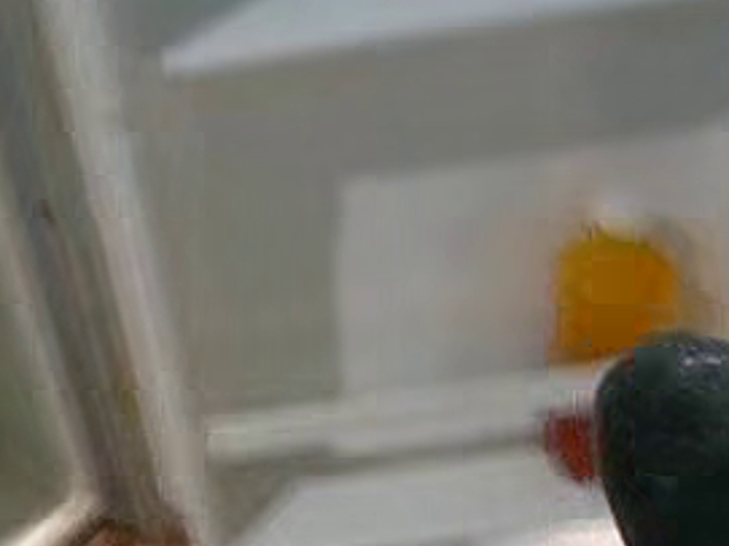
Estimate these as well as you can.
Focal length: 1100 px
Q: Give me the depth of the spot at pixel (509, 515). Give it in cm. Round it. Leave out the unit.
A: 68
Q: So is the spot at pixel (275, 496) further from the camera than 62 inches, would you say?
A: no
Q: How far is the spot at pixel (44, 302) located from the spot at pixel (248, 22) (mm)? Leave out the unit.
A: 222
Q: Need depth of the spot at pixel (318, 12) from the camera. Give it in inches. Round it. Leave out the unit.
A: 20
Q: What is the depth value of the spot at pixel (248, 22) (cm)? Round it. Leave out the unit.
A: 50
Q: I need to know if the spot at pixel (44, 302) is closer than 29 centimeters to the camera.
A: no
